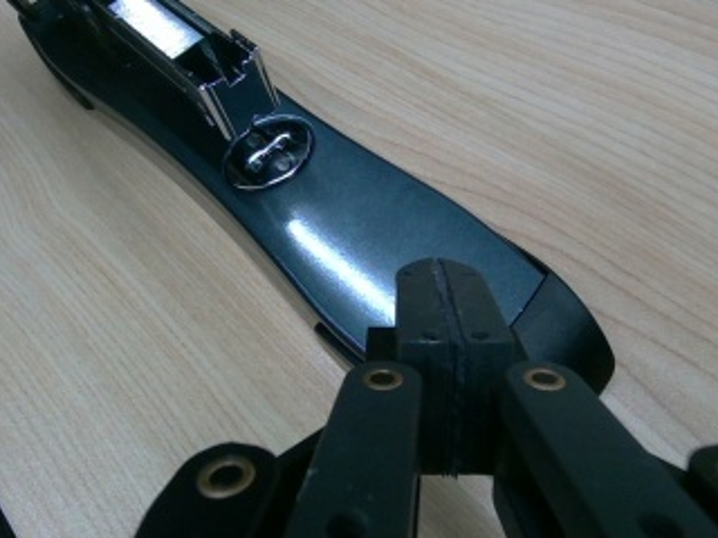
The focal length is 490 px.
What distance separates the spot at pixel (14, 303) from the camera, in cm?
15 centimeters
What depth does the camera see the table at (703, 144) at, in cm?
14 centimeters
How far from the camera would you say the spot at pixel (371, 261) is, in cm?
13 centimeters
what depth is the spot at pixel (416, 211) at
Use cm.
13 centimeters
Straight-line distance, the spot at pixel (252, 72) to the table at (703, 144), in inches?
5 inches
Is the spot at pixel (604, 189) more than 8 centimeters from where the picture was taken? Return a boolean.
true
